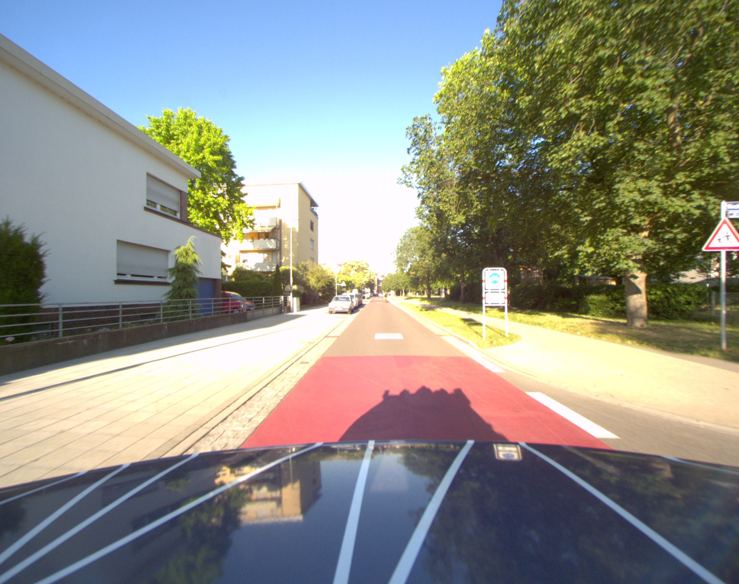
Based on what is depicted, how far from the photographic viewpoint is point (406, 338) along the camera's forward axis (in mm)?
10749

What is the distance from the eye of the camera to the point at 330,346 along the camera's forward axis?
986 centimetres

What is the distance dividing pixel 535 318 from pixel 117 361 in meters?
15.8

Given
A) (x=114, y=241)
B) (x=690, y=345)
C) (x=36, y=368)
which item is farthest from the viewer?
(x=114, y=241)

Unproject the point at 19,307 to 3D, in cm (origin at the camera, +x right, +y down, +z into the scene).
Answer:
(-679, 30, 573)

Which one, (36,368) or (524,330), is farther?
(524,330)

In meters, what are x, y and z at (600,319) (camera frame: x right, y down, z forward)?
(9.90, 1.19, 12.46)

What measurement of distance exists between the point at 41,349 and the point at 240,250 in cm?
3328

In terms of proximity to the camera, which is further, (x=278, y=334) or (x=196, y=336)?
(x=278, y=334)

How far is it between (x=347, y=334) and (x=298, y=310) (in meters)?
11.1

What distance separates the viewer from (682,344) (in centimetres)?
741

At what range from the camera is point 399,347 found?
29.7 feet

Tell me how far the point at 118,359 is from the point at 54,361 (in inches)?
44.9

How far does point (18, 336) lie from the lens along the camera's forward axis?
19.4 ft

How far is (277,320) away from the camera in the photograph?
655 inches

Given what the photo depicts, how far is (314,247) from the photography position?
44.5m

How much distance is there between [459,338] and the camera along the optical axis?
404 inches

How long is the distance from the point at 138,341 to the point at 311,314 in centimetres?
1325

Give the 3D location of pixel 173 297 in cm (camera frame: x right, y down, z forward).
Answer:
(-792, 22, 1186)

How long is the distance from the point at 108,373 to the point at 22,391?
1162 mm

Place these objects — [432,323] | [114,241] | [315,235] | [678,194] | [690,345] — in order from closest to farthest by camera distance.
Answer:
[690,345], [678,194], [114,241], [432,323], [315,235]

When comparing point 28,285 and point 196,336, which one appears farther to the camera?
point 196,336

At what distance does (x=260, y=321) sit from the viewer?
15.9 meters
